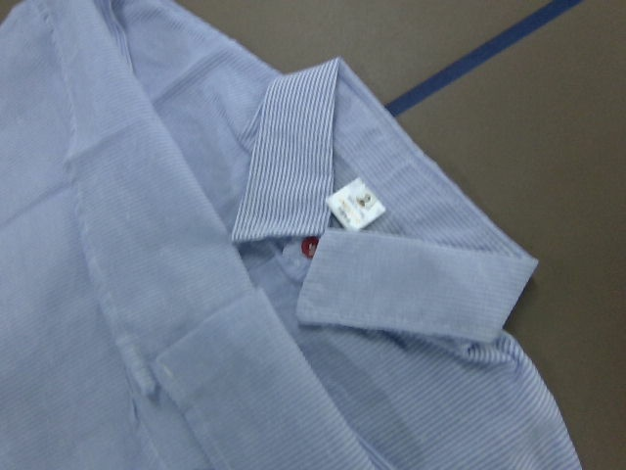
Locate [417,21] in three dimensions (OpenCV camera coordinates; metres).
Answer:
(0.062, -0.128, 0.273)

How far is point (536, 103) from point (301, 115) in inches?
5.15

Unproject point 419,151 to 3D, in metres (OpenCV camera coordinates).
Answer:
(0.058, -0.046, 0.250)

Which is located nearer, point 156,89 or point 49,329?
point 49,329

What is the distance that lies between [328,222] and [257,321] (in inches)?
2.54

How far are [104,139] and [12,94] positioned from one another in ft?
0.312

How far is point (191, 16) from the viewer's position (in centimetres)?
30.4

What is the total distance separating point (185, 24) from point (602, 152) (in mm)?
265

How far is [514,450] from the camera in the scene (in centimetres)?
21.2

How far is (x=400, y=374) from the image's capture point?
231mm

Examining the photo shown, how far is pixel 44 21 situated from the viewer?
0.323 meters

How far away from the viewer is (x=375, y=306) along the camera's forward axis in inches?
9.12

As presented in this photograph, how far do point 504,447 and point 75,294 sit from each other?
250mm

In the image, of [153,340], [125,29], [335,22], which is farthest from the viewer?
[125,29]

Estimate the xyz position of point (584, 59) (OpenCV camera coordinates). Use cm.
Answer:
(15.0, -9.7, 25.0)

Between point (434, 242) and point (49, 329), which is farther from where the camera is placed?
point (49, 329)

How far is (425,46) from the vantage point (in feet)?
0.881

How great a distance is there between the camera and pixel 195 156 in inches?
10.83

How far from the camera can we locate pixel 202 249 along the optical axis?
0.260 meters

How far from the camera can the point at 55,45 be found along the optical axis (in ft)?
1.045

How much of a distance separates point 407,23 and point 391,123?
0.071m

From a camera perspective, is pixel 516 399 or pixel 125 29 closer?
pixel 516 399

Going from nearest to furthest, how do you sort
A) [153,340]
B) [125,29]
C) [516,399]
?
[516,399], [153,340], [125,29]
